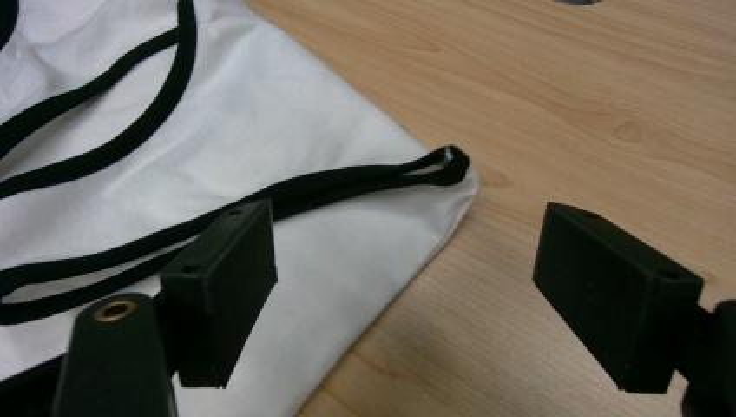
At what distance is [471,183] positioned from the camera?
163mm

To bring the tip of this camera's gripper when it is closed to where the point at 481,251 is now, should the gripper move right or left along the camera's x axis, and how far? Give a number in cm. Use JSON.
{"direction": "right", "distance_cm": 3.7}

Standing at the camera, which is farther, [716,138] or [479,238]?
[716,138]

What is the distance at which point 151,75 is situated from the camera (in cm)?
20.1

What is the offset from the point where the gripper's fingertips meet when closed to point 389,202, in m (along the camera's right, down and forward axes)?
(0.001, -0.009, 0.047)

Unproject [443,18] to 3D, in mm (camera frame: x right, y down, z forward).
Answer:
(45, -113, 223)

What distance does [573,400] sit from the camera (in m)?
0.12

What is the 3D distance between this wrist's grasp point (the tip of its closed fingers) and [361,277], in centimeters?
3.8

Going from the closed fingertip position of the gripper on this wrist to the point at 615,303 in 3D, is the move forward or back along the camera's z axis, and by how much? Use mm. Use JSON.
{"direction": "back", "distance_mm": 41}

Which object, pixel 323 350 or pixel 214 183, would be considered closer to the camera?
pixel 323 350

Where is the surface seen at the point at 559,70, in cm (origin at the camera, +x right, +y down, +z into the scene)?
(10.3, -7.4, 20.0)

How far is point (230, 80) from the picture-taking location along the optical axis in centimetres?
19.0

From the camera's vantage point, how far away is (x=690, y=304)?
64 mm

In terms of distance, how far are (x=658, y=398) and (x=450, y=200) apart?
0.09m

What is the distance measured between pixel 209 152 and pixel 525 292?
14.9 cm

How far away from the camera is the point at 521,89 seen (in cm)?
19.4

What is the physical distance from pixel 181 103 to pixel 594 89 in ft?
0.69

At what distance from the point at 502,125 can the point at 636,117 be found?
67 millimetres

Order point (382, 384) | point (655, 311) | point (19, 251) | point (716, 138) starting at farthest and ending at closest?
point (716, 138)
point (19, 251)
point (382, 384)
point (655, 311)

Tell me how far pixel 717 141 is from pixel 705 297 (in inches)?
3.26

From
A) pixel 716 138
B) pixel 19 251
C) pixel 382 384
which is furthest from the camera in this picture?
pixel 716 138

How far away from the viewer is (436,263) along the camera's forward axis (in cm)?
14.9

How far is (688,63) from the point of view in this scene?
20.2cm

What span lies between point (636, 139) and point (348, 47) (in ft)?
0.50

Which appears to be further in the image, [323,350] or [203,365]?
[323,350]

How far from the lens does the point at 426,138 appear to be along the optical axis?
7.06 inches

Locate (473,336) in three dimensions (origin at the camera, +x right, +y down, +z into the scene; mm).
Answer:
(38, 46, 135)
